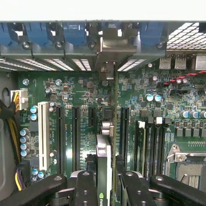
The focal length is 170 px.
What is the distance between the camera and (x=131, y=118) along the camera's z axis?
21.9 cm

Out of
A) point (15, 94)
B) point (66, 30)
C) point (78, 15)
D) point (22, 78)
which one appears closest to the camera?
point (78, 15)

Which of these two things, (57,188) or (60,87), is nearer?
(57,188)

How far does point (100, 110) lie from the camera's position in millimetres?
217

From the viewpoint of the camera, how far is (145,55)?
0.108m

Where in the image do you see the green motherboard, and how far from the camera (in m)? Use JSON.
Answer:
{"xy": [82, 90], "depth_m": 0.214}

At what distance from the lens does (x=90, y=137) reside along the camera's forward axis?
0.721 feet

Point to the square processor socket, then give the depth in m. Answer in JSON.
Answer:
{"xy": [192, 165], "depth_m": 0.225}

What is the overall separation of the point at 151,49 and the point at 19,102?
15.4 cm

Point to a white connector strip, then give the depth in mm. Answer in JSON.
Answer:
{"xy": [44, 135], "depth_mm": 206}

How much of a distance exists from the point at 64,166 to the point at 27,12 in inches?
7.92

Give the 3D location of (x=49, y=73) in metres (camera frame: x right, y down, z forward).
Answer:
(-0.068, -0.037, 0.211)

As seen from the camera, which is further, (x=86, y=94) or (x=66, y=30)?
(x=86, y=94)

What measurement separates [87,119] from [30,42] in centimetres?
13.3

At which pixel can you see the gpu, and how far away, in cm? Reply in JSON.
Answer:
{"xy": [104, 165], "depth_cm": 13.0}

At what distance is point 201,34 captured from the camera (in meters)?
0.130

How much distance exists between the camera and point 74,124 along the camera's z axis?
0.216 metres

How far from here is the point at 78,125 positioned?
216 millimetres

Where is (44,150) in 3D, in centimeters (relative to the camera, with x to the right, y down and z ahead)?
(-7.4, 5.9, 20.7)

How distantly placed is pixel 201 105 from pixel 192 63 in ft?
0.196

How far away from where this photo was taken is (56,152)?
0.717 feet
